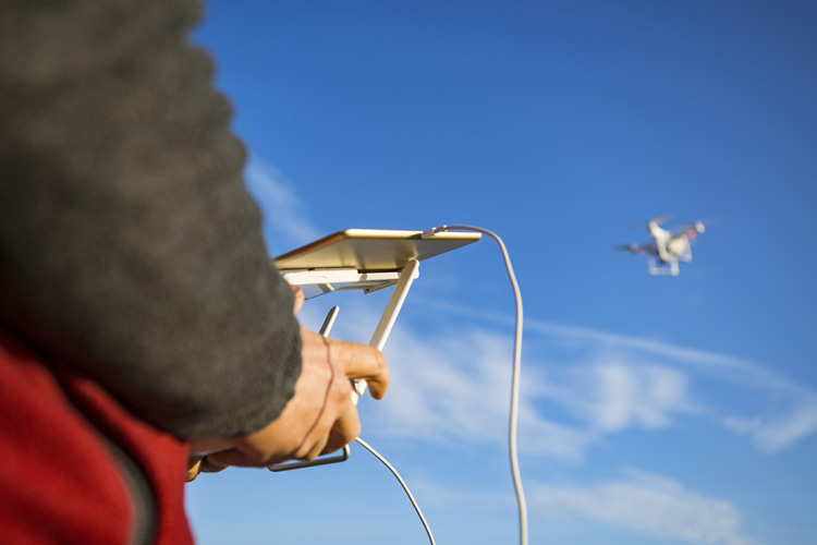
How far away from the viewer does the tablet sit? 0.803 m.
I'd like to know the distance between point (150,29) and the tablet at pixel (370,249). 0.477 m.
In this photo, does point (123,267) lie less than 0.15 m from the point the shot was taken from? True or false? False.
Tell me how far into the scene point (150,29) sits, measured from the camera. 0.337 m.
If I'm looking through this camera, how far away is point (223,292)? 0.365 m.
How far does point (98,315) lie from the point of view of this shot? 0.338 m.
